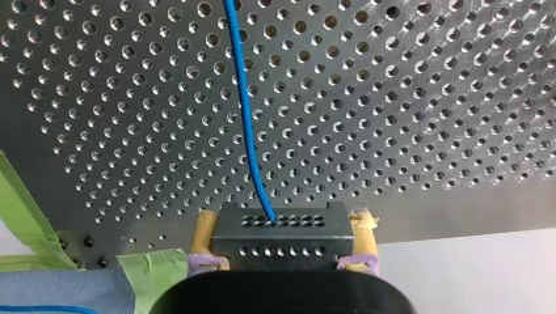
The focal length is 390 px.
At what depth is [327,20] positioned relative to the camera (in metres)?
0.262

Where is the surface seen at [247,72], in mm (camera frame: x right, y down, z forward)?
(-23, -68, 282)

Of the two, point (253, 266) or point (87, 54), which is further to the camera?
point (87, 54)

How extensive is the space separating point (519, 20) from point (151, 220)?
33.4 cm

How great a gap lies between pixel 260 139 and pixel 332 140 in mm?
58

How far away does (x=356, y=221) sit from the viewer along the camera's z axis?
126 millimetres

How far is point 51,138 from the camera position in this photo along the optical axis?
12.56 inches

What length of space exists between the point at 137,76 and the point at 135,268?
8.60 inches

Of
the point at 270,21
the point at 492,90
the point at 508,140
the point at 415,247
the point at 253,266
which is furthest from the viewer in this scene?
the point at 415,247

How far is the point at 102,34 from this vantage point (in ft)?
0.881

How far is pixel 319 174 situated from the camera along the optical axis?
33.6 centimetres

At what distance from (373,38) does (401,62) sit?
2.8cm

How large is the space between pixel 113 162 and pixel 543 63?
338mm

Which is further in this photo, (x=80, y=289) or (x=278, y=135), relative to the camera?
(x=80, y=289)

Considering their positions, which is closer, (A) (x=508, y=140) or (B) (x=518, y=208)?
(A) (x=508, y=140)

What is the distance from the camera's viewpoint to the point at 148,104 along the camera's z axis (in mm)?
302

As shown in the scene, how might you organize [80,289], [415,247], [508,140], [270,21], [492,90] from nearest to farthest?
[270,21], [492,90], [508,140], [415,247], [80,289]

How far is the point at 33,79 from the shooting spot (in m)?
0.289

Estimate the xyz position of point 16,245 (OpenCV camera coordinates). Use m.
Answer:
(-0.269, 0.079, 0.405)

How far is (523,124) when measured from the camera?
12.11 inches

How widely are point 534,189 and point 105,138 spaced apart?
1.191ft

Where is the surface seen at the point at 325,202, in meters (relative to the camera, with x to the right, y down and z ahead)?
(0.042, 0.031, 0.358)

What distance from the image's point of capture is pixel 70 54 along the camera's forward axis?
0.909 ft
